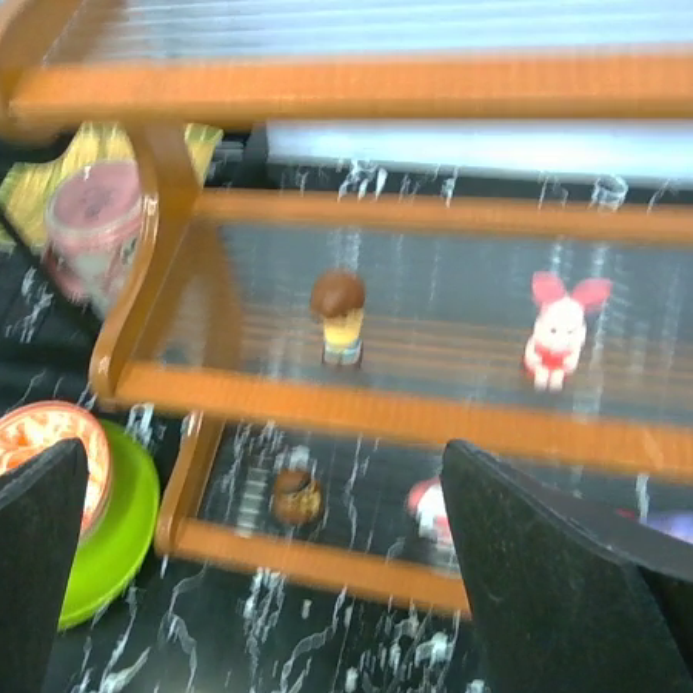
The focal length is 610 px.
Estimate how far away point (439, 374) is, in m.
0.276
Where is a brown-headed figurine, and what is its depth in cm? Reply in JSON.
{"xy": [338, 296], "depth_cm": 25.3}
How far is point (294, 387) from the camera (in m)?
0.283
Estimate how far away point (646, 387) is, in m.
0.257
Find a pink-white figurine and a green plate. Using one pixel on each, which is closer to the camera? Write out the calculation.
Pink-white figurine: pixel (558, 339), depth ≈ 24.3 cm
Green plate: pixel (108, 558), depth ≈ 41.6 cm
Comparison: 24.3 < 41.6
Answer: pink-white figurine
